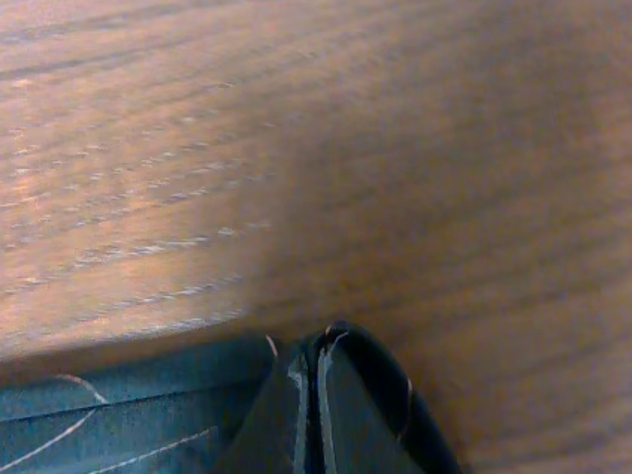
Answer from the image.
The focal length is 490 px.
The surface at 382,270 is 0.0 centimeters above the table.
